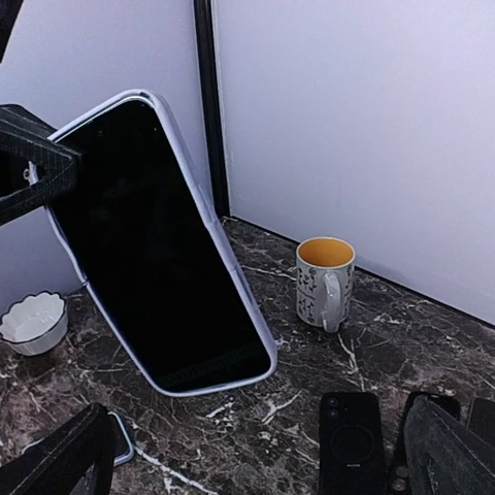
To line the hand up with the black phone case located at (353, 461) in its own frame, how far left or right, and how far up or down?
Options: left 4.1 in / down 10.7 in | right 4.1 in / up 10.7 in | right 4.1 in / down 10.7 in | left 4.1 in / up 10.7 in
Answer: right 4.1 in / down 10.7 in
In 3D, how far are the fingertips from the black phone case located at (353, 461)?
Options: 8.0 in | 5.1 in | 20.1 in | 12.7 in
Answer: 12.7 in
